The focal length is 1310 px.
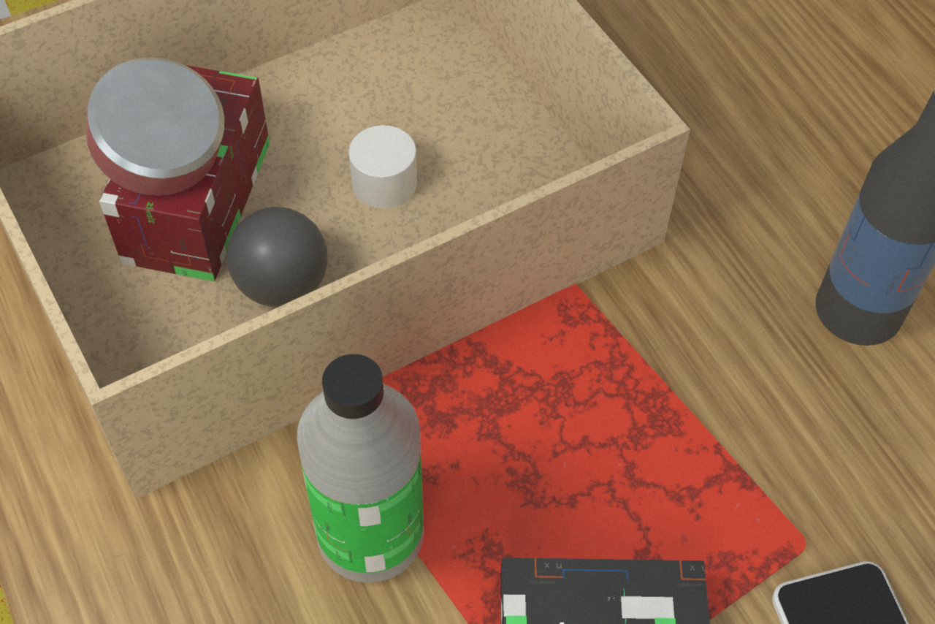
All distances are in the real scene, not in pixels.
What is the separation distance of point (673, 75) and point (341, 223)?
29.0cm

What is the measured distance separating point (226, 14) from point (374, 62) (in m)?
0.122

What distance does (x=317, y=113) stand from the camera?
98.8cm

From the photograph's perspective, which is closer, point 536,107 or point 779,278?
point 779,278

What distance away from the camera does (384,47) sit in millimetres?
1026

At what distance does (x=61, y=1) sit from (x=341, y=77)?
244 mm

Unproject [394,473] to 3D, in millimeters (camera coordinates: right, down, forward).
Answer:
(-38, 83, 680)

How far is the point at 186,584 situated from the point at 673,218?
42.1cm

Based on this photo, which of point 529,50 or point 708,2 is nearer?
point 529,50

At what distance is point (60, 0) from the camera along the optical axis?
1.054 metres

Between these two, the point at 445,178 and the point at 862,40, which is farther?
the point at 862,40

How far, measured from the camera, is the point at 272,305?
2.838 feet

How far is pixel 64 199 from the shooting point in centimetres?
93.9

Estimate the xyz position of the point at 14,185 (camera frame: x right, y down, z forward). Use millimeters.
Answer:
(-327, -91, 946)

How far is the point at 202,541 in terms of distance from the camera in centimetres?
80.1

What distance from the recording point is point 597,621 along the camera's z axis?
2.451 ft

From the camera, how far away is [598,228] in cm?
86.4
